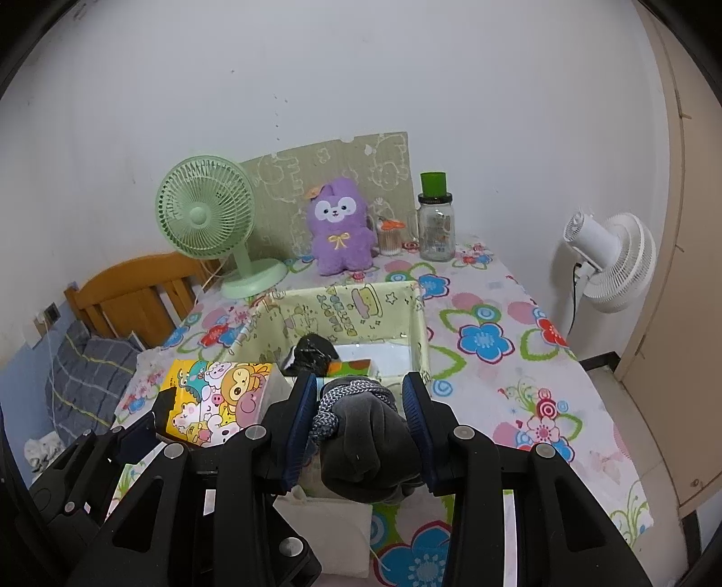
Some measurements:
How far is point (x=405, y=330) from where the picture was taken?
Approximately 34.8cm.

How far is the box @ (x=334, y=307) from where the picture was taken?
Approximately 34.4cm.

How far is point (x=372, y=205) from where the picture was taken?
Approximately 64.6cm.

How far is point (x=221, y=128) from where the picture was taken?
Approximately 52.3cm.

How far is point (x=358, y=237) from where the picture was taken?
Approximately 56.5cm.

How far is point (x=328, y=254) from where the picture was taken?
Approximately 56.9cm.

